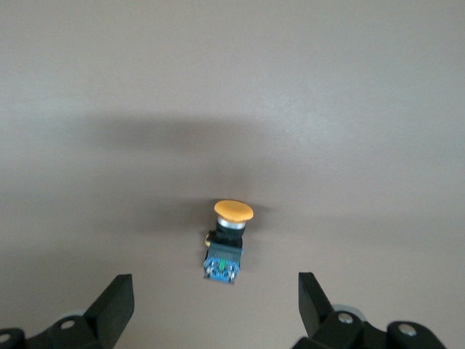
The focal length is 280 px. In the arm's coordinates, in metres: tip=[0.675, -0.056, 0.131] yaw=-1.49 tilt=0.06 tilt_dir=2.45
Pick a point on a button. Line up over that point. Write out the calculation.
Button: at (227, 243)
Spot straight below the gripper: (226, 220)
Gap right in the image ≈ 0.000 m
Gap up in the image ≈ -0.025 m
Image right, in the arm's axes = (cos(yaw), sin(yaw)) = (cos(-1.49), sin(-1.49)) = (0.081, -0.997)
Image up, in the arm's axes = (-sin(yaw), cos(yaw)) = (0.997, 0.081)
Move = gap right × image right + gap up × image up = 0.000 × (0.081, -0.997) + (-0.025) × (0.997, 0.081) = (-0.025, -0.002) m
Goal = tip + move = (0.675, -0.056) + (-0.025, -0.002) = (0.650, -0.058) m
Distance to move = √((-0.025)² + (-0.002)²) = 0.025 m
Already lined up (within 0.02 m)? 0.025 ≥ 0.02, so no
